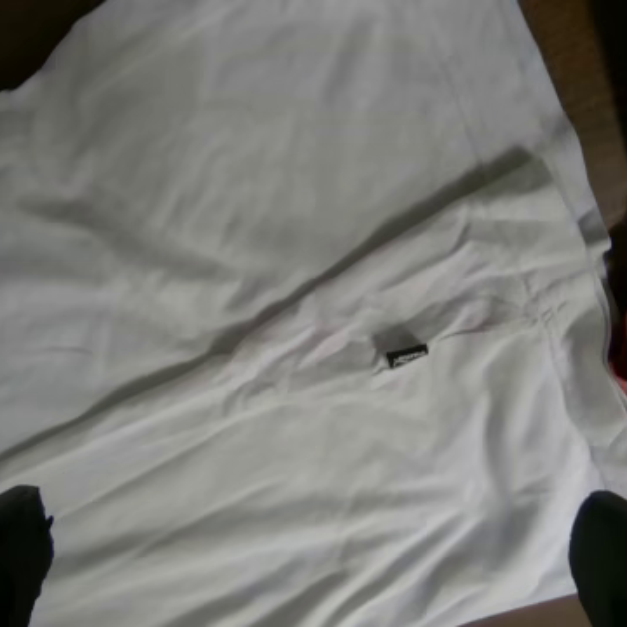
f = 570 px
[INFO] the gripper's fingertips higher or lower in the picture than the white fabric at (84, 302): lower
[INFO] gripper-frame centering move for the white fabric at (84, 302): 9.9cm to the left, 2.6cm down
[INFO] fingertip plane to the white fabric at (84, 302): 15.1cm
